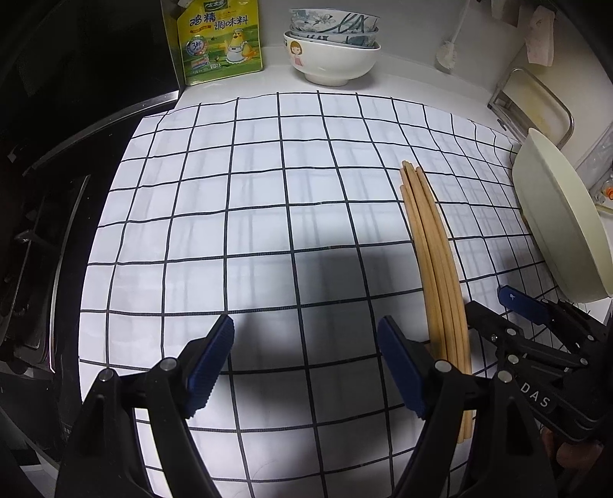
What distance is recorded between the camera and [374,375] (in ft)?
0.43

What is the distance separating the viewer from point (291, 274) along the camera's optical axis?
0.16m

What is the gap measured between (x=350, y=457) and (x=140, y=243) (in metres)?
0.22

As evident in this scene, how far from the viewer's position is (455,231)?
18.3 cm

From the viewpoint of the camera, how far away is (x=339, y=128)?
22.0cm

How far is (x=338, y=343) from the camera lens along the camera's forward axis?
0.460 feet

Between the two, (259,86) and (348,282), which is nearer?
(348,282)

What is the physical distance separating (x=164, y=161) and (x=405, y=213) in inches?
9.11

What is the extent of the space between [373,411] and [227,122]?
288 millimetres

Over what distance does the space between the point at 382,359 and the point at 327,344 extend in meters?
0.04

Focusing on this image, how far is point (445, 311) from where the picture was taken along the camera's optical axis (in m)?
0.14

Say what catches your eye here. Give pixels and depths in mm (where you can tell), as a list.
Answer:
- dark stove [46, 191]
- checked cloth [249, 214]: 172 mm
- yellow seasoning pouch [220, 38]
- cream basin [559, 226]
- metal rack [554, 97]

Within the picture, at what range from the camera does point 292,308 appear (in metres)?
0.15

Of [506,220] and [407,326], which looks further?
[506,220]

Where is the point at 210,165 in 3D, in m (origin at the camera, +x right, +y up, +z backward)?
(-0.087, 0.083, -0.190)

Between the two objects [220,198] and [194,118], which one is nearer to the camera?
[220,198]

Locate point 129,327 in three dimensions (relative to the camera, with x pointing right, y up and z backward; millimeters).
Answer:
(-125, -50, -127)

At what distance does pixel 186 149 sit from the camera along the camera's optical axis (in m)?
0.20
